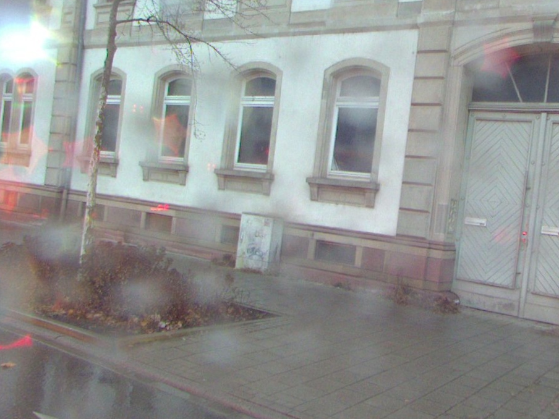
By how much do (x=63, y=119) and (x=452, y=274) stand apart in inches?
426

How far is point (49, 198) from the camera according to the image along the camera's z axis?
16324 millimetres

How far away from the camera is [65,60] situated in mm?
16254

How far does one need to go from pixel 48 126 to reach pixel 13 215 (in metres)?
2.54

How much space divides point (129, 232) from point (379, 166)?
6.67m

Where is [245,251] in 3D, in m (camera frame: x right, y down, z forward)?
(-0.61, 0.78, 11.74)

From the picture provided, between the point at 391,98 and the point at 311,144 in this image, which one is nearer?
the point at 391,98

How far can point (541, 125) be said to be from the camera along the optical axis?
29.8ft

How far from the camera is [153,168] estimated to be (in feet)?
46.6

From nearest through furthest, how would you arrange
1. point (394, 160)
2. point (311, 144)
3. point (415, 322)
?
point (415, 322), point (394, 160), point (311, 144)

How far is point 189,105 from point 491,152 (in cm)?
699

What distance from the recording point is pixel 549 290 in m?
8.82

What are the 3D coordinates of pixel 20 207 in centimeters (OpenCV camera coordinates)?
(-672, -5, 1735)

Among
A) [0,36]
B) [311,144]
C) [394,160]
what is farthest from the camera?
[0,36]

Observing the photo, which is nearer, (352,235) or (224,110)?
(352,235)

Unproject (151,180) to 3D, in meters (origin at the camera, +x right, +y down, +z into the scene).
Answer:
(-2.79, -0.62, 14.31)

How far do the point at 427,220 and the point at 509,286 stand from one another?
5.40 feet

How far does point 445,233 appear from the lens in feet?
31.4

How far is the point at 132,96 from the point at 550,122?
967 cm

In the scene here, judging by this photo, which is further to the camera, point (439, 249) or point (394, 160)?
point (394, 160)

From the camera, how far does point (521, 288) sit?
29.9 ft

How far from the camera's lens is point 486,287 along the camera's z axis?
952 cm

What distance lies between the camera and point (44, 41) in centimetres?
1694
